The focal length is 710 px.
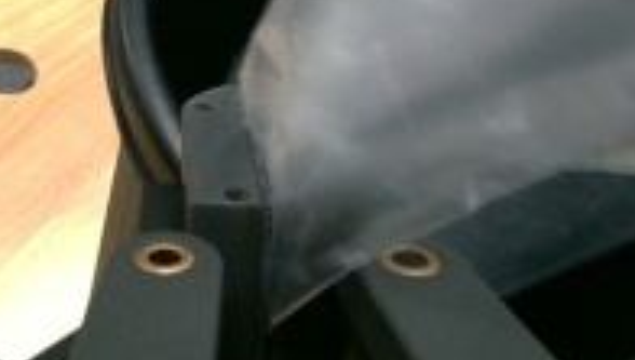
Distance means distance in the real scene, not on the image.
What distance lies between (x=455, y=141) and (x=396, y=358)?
0.085 ft

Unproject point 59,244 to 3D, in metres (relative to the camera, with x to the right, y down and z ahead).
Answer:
(-0.161, 0.042, 0.426)

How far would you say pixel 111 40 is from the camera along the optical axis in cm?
17.7

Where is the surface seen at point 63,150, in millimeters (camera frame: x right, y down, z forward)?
(-178, -19, 471)

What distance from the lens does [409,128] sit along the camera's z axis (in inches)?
3.14

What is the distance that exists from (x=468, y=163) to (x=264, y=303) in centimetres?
2.8

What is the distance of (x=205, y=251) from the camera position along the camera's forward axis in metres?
0.072

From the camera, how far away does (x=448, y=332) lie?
0.065 m

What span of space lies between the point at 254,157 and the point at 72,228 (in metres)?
0.380

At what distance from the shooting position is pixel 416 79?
0.263 ft

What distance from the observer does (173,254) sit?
0.238 feet

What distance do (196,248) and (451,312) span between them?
25 mm

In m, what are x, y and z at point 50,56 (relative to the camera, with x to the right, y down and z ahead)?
(-0.210, -0.096, 0.521)

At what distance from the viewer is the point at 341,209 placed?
81 millimetres

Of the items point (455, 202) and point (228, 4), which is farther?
point (228, 4)

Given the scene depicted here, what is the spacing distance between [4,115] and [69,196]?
0.082 meters

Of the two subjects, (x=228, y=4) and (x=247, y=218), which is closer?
(x=247, y=218)

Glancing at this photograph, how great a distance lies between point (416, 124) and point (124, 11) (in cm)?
12.3

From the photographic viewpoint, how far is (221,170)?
0.284 feet

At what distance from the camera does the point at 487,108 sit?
80 millimetres
